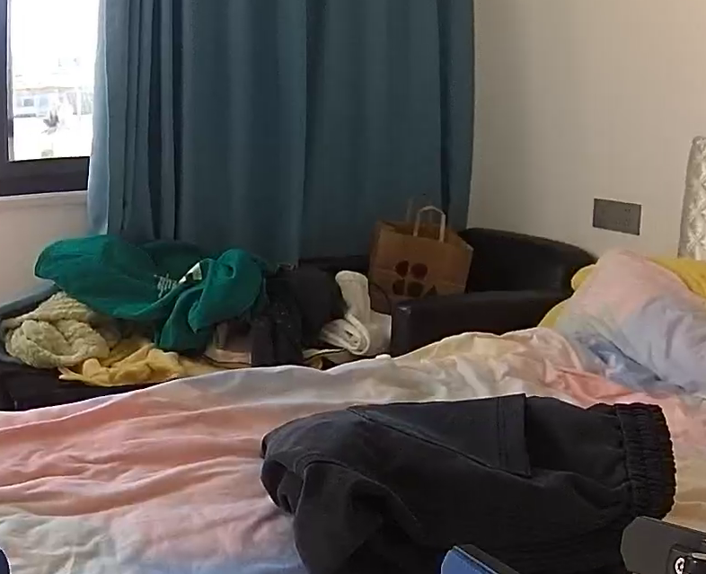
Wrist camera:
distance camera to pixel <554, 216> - 203.1cm.
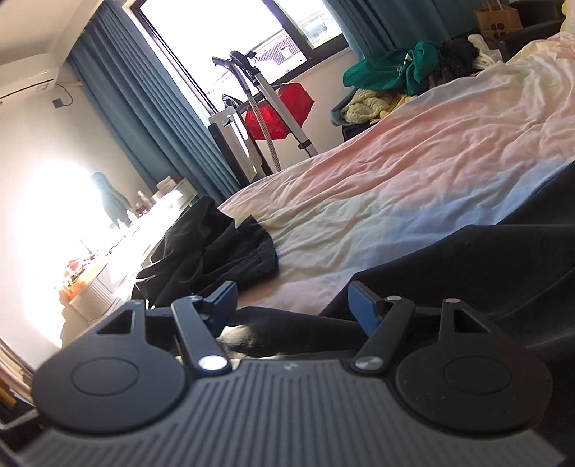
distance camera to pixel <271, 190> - 65.0cm.
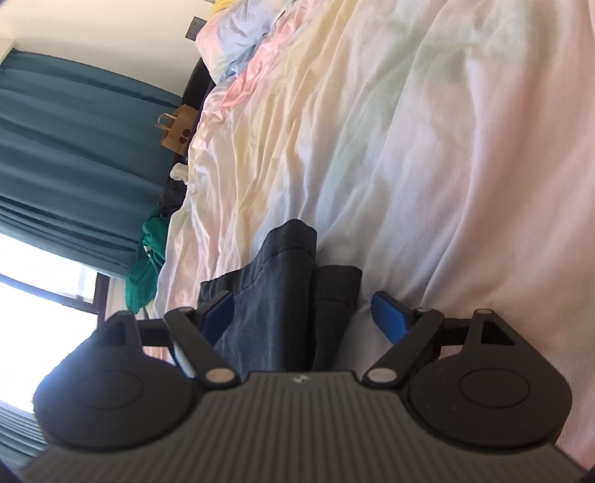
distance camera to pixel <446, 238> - 11.9cm.
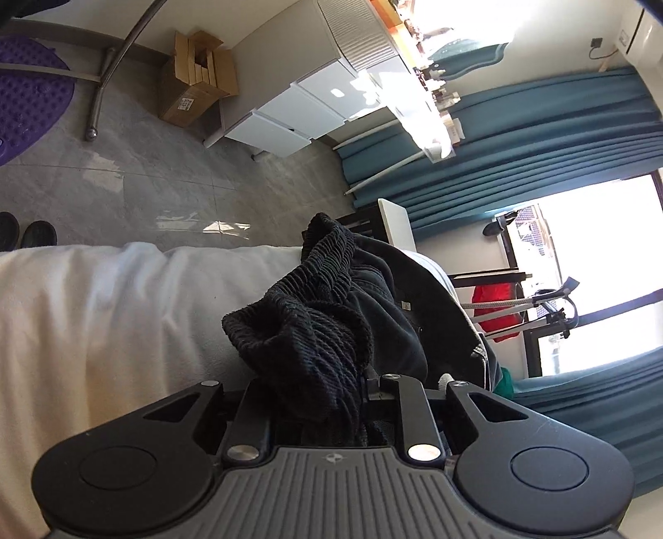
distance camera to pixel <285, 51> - 80.8cm.
